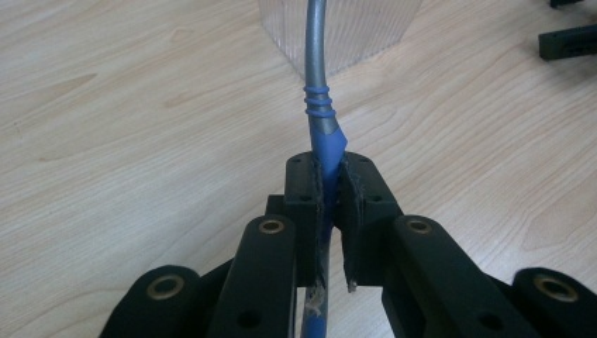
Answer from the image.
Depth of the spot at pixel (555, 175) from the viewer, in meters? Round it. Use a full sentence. Looking through the camera, the spot at pixel (555, 175) is about 0.23 m away.
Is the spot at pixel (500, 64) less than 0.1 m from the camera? no
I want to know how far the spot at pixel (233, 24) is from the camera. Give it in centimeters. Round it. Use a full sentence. The z-distance from the camera to the spot at pixel (233, 24) is 26 cm.
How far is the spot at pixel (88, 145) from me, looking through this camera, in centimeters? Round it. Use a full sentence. The distance between the lens and the spot at pixel (88, 145) is 22 cm.
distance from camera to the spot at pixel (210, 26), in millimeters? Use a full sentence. The spot at pixel (210, 26) has a depth from the camera of 261 mm.
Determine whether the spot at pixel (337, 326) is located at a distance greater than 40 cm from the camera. no
